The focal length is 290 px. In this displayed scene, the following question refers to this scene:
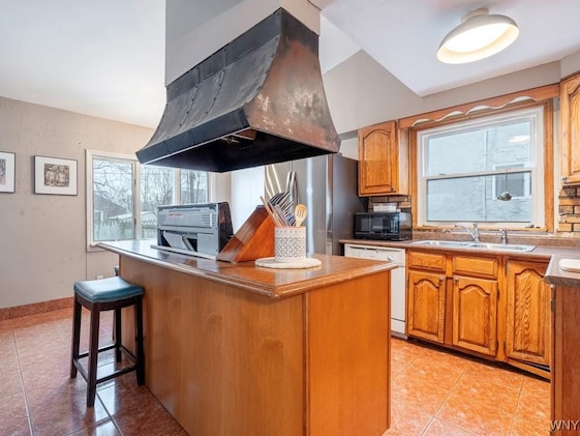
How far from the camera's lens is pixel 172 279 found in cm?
159

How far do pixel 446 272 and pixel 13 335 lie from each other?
13.4ft

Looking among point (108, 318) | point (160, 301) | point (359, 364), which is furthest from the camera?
point (108, 318)

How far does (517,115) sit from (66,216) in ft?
16.5

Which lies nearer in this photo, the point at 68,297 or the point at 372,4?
the point at 372,4

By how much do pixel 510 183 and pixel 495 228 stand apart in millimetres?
430

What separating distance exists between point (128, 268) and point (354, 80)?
325 cm

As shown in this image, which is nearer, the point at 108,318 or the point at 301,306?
the point at 301,306

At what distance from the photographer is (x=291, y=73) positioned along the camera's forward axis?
1.59 meters

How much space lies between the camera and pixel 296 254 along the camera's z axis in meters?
1.35

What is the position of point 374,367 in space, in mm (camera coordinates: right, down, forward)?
(399, 706, 1406)

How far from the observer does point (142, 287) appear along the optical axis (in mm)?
1902

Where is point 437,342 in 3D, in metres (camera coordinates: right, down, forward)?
(1.26, 1.06, 2.55)

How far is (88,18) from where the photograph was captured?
7.22 ft

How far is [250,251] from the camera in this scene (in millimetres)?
1490

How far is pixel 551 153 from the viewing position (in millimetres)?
2534

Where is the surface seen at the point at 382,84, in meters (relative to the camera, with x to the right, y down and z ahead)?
(1.04, -1.51, 3.36)

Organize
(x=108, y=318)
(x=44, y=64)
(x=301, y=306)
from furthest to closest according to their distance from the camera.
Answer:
1. (x=108, y=318)
2. (x=44, y=64)
3. (x=301, y=306)

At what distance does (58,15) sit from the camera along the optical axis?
7.03 ft

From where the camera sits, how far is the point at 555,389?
1268 millimetres

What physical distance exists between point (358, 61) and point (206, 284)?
3.38m

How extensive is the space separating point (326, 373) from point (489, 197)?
2654 mm

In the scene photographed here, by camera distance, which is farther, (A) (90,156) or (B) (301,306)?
(A) (90,156)
